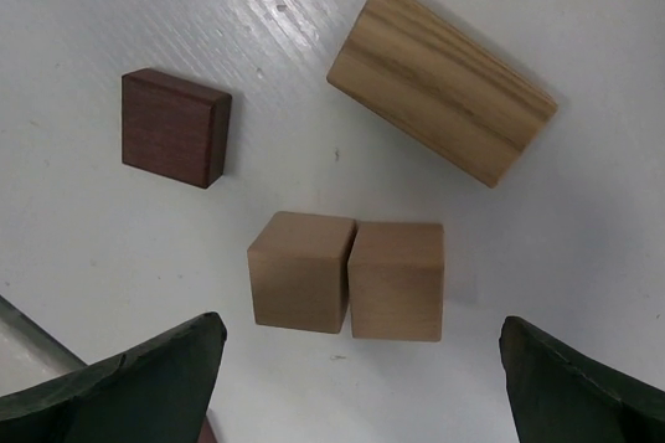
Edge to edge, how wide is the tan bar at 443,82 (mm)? Roughly 31 millimeters
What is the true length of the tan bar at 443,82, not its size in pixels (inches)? Roughly 2.3 inches
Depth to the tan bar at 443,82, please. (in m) Roughly 0.135 meters
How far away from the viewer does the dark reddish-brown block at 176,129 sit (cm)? Roughly 15.3 centimeters
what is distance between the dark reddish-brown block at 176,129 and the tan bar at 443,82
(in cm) Roughly 8.4 centimeters
